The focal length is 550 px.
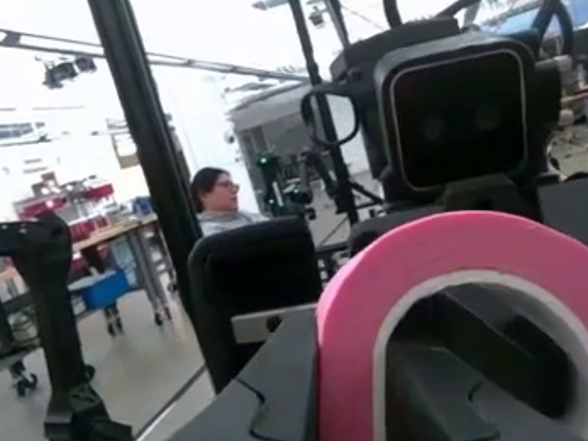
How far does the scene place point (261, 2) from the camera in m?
5.028

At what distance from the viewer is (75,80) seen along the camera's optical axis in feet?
16.847

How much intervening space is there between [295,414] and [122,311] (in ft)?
15.763

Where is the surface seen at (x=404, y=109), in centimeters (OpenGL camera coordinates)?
(3.5, 3.5, -17.5)

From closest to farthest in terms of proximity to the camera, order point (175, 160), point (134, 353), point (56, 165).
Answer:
point (175, 160) < point (134, 353) < point (56, 165)

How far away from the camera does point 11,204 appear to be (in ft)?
14.621

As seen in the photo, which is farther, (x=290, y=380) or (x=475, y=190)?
(x=475, y=190)

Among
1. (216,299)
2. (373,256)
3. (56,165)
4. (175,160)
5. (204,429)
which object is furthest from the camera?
(56,165)

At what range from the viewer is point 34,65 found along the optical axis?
4.962 m

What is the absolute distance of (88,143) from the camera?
16.600 ft

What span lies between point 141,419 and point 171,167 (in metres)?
2.917

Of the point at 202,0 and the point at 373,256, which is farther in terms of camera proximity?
the point at 202,0

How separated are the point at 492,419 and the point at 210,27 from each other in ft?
17.069

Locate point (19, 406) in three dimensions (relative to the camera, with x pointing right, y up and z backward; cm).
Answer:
(-190.6, -128.9, -374.4)

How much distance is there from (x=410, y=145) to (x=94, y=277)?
4.298 metres

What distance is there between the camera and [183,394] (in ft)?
10.923

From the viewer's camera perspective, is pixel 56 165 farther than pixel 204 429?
Yes

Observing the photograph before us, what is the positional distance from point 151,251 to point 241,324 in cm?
411.7

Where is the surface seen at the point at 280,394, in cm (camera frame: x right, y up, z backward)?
(-0.2, -2.2, -6.9)

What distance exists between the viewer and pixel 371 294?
91mm

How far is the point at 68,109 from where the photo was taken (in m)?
5.082

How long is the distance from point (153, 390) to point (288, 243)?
3.540 m

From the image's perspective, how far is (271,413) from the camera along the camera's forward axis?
0.064 m
